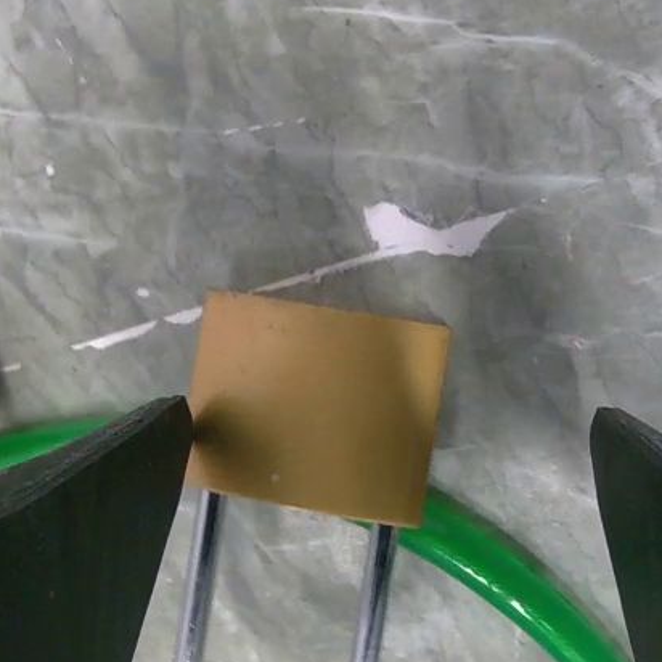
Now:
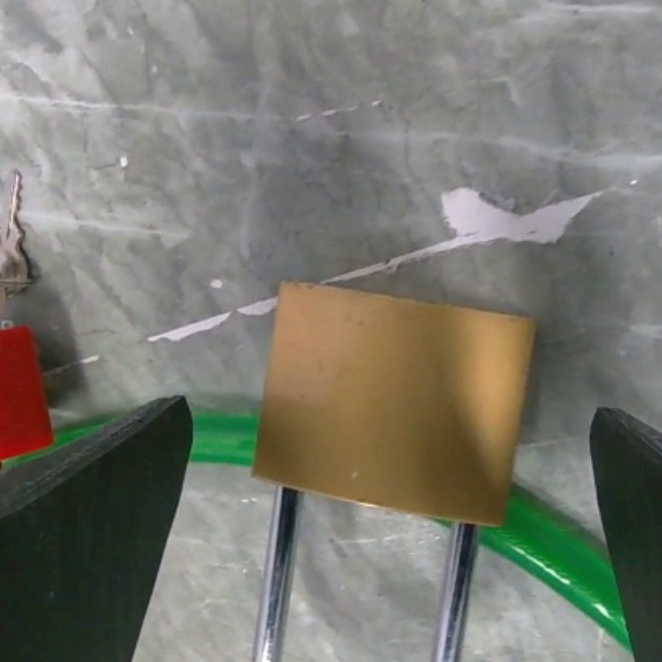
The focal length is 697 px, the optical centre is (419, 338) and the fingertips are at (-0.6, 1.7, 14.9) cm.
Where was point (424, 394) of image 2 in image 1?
[346, 398]
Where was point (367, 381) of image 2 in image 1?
[290, 387]
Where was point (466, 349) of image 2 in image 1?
[388, 356]
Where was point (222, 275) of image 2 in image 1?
[148, 284]
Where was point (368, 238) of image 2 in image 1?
[293, 249]
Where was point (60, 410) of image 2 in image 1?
out of view
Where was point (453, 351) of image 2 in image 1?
[375, 357]
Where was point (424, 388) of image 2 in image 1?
[347, 392]
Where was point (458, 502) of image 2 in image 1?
[378, 503]
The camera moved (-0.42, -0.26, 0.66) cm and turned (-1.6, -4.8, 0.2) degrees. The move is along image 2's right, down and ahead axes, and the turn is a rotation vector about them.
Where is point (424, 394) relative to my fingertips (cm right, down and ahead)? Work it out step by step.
Same point in image 1: (346, 398)
Lens distortion: small
Without the rotation = (346, 398) rotated by (1.6, 4.8, -0.2) degrees = (405, 378)
Parallax in x = 405 - 424 = -19 px
Pixels from centre = 405 - 419 = -14 px
Depth = (focal length · move right - pixels from centre · move ahead) / parallax = (697 · (-0.42) - (-14) · 0.66) / (-19) = (-292.74 - (-9.24)) / (-19) = -283.5 / (-19) = 14.9 cm
Right of the camera = (x - centre x) · depth / focal length = (424 - 419) · 14.9 / 697 = 0.1 cm
Down from the camera = (y - centre y) · depth / focal length = (394 - 338) · 14.9 / 697 = 1.2 cm
From the fingertips = (right, down, depth) - fingertips = (0.1, 1.2, 14.9) - (-0.6, 1.7, 14.9) = (0.7, -0.5, 0.0) cm
Is that point where the fingertips would close? yes
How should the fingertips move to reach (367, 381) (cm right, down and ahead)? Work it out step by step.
Same point in image 1: (290, 387)
Lens distortion: small
Without the rotation = (290, 387) rotated by (1.6, 4.8, -0.2) degrees = (350, 367)
Parallax in x = 350 - 367 = -17 px
Pixels from centre = 350 - 419 = -69 px
Depth = (focal length · move right - pixels from centre · move ahead) / parallax = (697 · (-0.42) - (-69) · 0.66) / (-17) = (-292.74 - (-45.54)) / (-17) = -247.2 / (-17) = 14.5 cm
Right of the camera = (x - centre x) · depth / focal length = (367 - 419) · 14.5 / 697 = -1.1 cm
Down from the camera = (y - centre y) · depth / focal length = (381 - 338) · 14.5 / 697 = 0.9 cm
From the fingertips = (right, down, depth) - fingertips = (-1.1, 0.9, 14.5) - (-0.6, 1.7, 14.9) = (-0.5, -0.8, -0.4) cm
Is that point where the fingertips would close? yes
